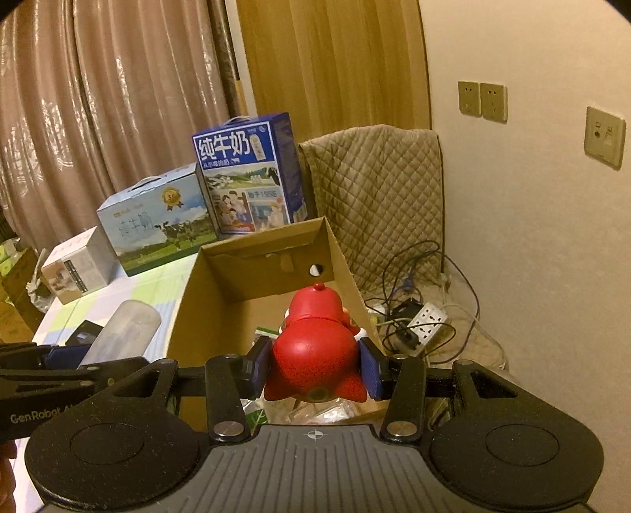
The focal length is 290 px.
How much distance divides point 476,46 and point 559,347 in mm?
718

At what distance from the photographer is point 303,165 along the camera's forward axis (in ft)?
2.297

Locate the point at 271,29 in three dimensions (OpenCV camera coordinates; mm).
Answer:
(-108, -593, 531)

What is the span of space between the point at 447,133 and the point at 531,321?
1.825 ft

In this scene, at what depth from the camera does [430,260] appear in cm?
92.2

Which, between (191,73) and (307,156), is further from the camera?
(191,73)

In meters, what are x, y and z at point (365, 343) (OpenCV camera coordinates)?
(0.022, 0.030, 0.126)

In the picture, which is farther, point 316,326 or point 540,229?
point 540,229

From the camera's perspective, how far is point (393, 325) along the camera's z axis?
31.33 inches

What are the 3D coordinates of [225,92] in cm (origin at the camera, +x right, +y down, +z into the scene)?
(-45.0, -90.4, 123.1)

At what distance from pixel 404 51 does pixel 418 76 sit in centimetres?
8.7

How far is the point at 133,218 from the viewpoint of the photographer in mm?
600

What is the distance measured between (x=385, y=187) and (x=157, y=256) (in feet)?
2.088

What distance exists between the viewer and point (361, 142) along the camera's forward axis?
71.4 centimetres

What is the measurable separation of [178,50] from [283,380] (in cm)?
163.7

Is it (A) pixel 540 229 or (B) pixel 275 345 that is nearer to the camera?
(B) pixel 275 345

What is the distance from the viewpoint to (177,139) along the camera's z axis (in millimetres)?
1332

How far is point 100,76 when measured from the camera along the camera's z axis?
3.177 ft

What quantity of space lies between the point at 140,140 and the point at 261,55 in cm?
105.2

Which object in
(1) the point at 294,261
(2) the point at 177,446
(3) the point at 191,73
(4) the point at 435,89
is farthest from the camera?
(3) the point at 191,73

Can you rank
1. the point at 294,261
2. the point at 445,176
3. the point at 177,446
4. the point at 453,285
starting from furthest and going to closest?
the point at 453,285 > the point at 445,176 > the point at 294,261 > the point at 177,446

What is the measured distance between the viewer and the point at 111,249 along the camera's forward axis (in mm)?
757

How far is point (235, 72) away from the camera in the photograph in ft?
3.843
